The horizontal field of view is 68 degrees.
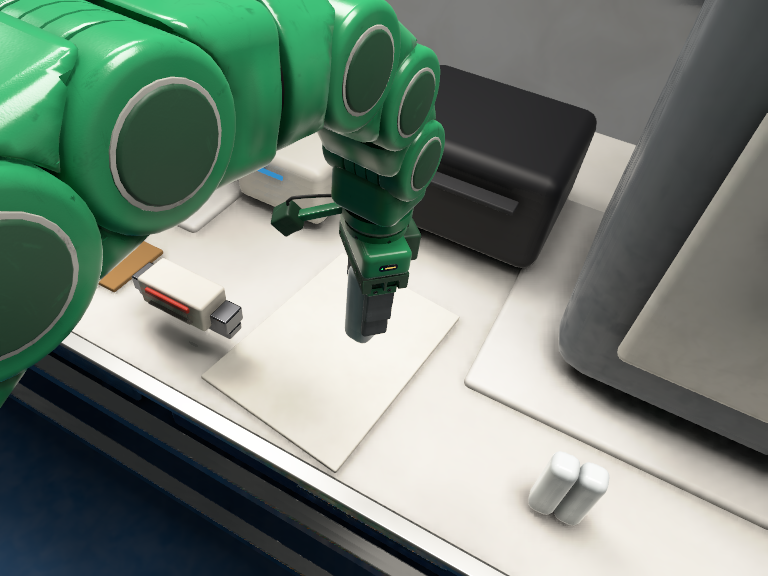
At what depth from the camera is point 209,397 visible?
2.783 ft

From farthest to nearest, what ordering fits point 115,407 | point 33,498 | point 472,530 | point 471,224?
point 33,498 → point 115,407 → point 471,224 → point 472,530

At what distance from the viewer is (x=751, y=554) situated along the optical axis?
75.9cm

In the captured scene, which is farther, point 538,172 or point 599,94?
point 599,94

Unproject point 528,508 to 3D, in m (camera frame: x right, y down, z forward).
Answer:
(0.198, 0.302, 0.775)

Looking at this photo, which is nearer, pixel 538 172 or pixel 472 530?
pixel 472 530

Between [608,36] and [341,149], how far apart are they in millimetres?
2854

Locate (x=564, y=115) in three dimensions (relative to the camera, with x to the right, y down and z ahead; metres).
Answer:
(0.349, -0.333, 1.094)

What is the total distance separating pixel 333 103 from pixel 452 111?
31.26 inches

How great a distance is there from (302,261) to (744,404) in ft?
2.40

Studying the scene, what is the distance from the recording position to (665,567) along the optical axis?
737 mm

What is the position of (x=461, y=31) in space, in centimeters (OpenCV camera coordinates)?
(43.0, -142.2, 313.9)

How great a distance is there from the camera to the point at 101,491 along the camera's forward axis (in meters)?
1.59

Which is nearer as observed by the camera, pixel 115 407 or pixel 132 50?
pixel 132 50

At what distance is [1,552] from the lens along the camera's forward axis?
4.782 ft

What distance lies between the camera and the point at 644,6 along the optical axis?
2661mm

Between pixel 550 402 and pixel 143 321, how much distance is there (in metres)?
0.67

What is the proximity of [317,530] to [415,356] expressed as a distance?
0.38 meters

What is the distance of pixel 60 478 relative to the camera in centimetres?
160.2

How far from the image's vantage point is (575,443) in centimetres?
85.1

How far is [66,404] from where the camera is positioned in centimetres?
176.1

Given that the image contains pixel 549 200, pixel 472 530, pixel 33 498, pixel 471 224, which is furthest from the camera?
pixel 33 498

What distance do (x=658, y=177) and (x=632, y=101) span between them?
103.92 inches
